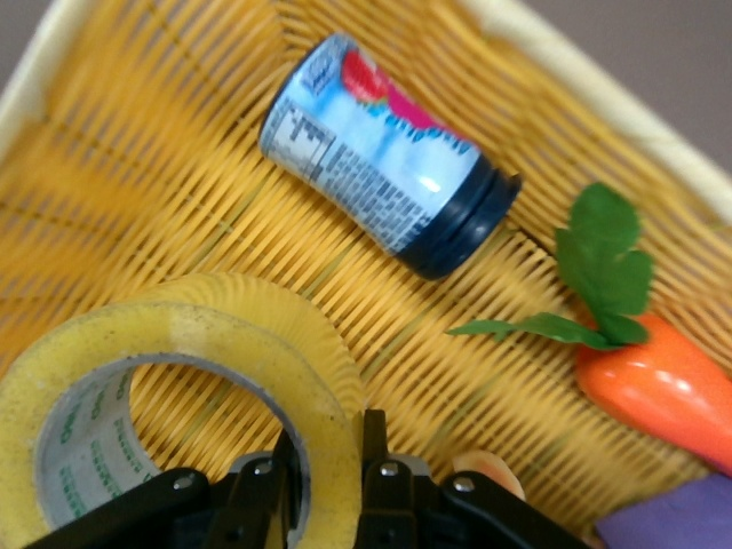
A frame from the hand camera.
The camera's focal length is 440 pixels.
Operator: The spot at [701, 427] from the tape at [172, 395], distance? No need to be exact.
Robot: 22 centimeters
Operator: Which is the far one, the tape at [172, 395] or the spot at [548, 56]?
Robot: the tape at [172, 395]
Operator: If I'm looking through this camera, how far away is the spot at [621, 517]? No need to be exact.
Robot: 20 centimeters
Operator: how far is it the spot at [548, 56] to the spot at [384, 141]
No need to be exact.
Robot: 5 centimeters
